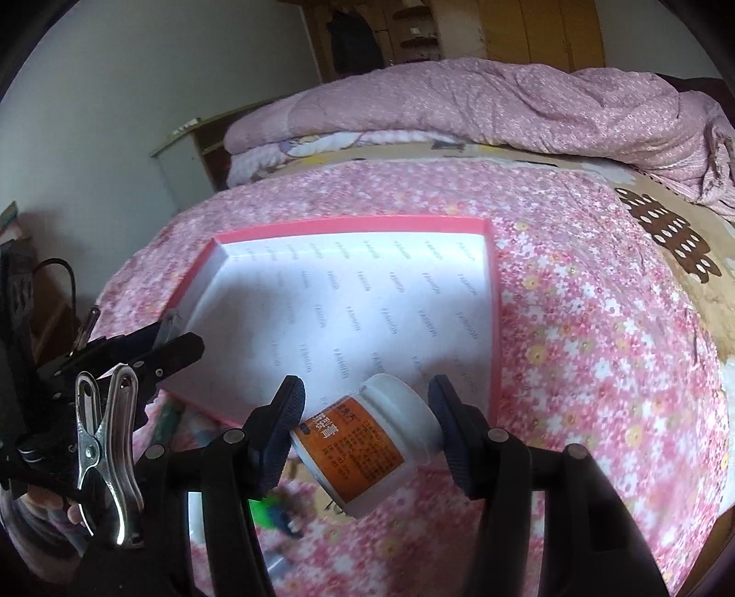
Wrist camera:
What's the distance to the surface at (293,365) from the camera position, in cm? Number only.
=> 19.2
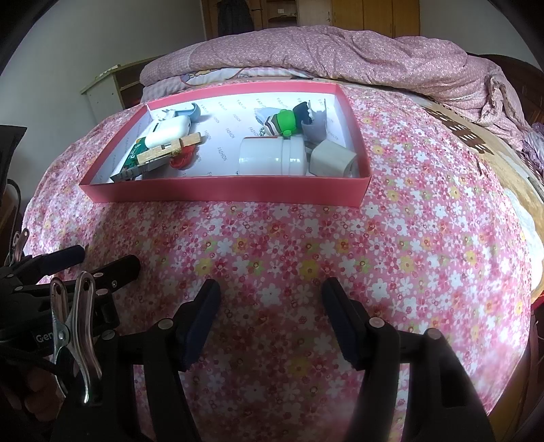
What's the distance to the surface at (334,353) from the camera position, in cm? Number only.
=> 9.9
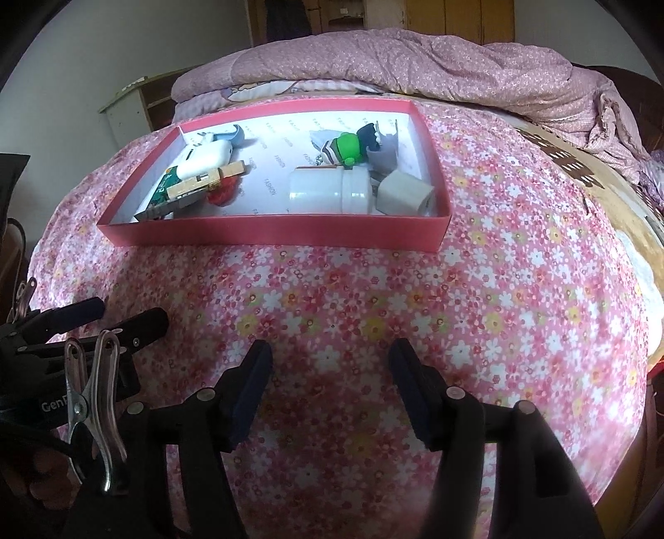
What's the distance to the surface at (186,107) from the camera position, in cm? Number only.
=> 64.6
